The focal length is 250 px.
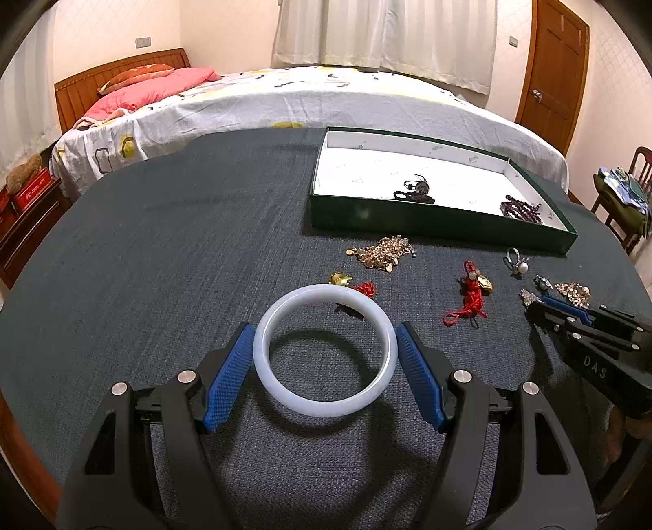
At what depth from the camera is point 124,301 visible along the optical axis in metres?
0.159

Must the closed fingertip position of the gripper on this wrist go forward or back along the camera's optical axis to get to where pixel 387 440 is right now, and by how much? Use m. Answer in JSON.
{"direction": "back", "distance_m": 0.023}

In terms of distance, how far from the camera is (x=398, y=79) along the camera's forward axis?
1082 mm

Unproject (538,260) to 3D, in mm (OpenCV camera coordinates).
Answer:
(236, -3, 206)

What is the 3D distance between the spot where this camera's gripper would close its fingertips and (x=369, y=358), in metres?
0.037

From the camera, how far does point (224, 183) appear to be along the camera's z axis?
0.284 metres

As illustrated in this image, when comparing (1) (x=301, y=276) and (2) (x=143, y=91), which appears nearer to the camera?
(1) (x=301, y=276)

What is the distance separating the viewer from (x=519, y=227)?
7.77 inches

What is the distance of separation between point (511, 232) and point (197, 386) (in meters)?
0.277

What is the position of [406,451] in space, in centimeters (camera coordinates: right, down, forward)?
(4.3, 10.1, 10.2)

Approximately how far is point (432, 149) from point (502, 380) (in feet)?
1.139

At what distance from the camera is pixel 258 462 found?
0.318 ft

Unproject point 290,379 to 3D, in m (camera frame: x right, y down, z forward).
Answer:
(-0.020, 0.066, 0.132)

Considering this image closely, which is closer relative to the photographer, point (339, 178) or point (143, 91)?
point (339, 178)

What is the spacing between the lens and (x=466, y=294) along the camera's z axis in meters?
0.175

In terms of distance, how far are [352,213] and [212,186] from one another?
0.614 ft

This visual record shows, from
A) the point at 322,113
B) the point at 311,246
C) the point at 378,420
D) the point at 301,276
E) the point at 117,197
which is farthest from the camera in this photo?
the point at 322,113

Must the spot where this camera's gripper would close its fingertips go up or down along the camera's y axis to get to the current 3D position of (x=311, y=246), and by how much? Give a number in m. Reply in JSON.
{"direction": "up", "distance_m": 0.049}

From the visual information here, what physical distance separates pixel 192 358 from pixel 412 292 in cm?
16.0

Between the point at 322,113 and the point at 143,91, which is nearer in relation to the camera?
the point at 322,113

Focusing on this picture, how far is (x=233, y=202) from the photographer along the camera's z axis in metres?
0.253

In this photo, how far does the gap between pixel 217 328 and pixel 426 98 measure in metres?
0.618

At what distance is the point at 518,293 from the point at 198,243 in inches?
11.60

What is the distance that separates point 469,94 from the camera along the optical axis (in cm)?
142.1

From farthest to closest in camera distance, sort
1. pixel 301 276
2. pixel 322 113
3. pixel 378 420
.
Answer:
1. pixel 322 113
2. pixel 301 276
3. pixel 378 420

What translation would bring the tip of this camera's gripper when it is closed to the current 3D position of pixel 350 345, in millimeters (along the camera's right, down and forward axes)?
(15, 15, 18)

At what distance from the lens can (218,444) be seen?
0.331 feet
